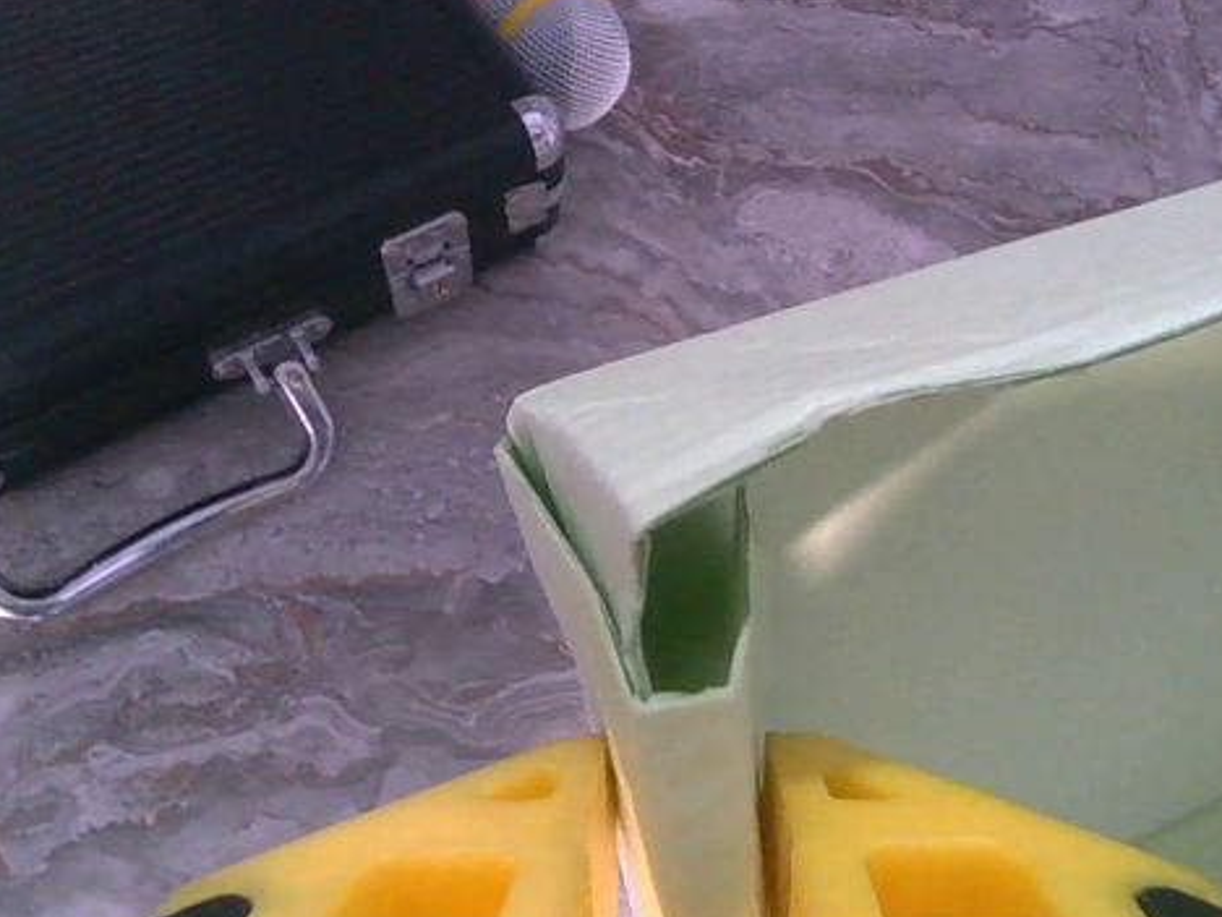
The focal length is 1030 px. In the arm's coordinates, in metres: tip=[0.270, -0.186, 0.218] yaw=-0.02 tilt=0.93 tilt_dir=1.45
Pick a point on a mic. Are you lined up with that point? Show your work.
Mic: pixel (565, 32)
Spot straight below the gripper: (687, 792)
Error right in the picture ≈ -0.021 m
Error up in the picture ≈ 0.251 m
Picture right, in the arm's axes = (cos(yaw), sin(yaw)) = (cos(-0.02), sin(-0.02)) = (1.000, -0.020)
Picture up, in the arm's axes = (-sin(yaw), cos(yaw)) = (0.020, 1.000)
Move = error right * picture right + error up * picture up = -0.021 * (1.000, -0.020) + 0.251 * (0.020, 1.000) = (-0.016, 0.251) m
Target = tip + move = (0.270, -0.186) + (-0.016, 0.251) = (0.254, 0.065) m
Distance to move = sqrt((-0.016)^2 + 0.251^2) = 0.252 m
Lined up (within 0.02 m)? 0.252 >= 0.02, so no
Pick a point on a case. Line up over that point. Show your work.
Case: pixel (176, 116)
Spot straight below the gripper: (687, 792)
Error right in the picture ≈ -0.126 m
Error up in the picture ≈ 0.190 m
Picture right, in the arm's axes = (cos(yaw), sin(yaw)) = (cos(-0.02), sin(-0.02)) = (1.000, -0.020)
Picture up, in the arm's axes = (-sin(yaw), cos(yaw)) = (0.020, 1.000)
Move = error right * picture right + error up * picture up = -0.126 * (1.000, -0.020) + 0.190 * (0.020, 1.000) = (-0.122, 0.193) m
Target = tip + move = (0.270, -0.186) + (-0.122, 0.193) = (0.148, 0.007) m
Distance to move = sqrt((-0.122)^2 + 0.193^2) = 0.228 m
Lined up already (within 0.02 m)? 0.228 >= 0.02, so no
